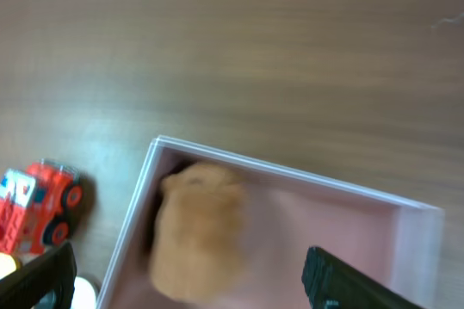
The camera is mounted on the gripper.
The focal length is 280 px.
Q: After rotating the photo 90 degrees clockwise, is the brown plush located at (195,267) higher or lower than the red toy car located at (37,199)?
A: lower
Q: If the brown plush located at (195,267) tows the red toy car located at (37,199) behind it, which way is the pair heading in the image, right or left?
A: right
